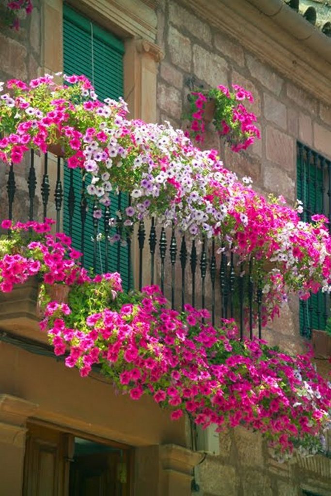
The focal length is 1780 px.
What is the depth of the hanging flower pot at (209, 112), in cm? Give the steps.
Endpoints: (210, 99), (208, 123)
Physical size ≈ 18.2 cm
Apparent size = √((210 - 208)² + (123 - 99)²) = 24 px
Depth = focal length · physical size / apparent size = 1780 · 18.2 / 24 = 1349.8 cm
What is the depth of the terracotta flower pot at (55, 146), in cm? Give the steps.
Endpoints: (56, 132), (62, 157)
Physical size ≈ 16.2 cm
Apparent size = √((62 - 56)² + (157 - 132)²) = 26 px
Depth = focal length · physical size / apparent size = 1780 · 16.2 / 26 = 1109.1 cm
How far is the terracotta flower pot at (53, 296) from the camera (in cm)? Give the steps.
Endpoints: (36, 302), (67, 302)
Physical size ≈ 18.0 cm
Apparent size = 67 - 36 = 31 px
Depth = focal length · physical size / apparent size = 1780 · 18.0 / 31 = 1033.5 cm
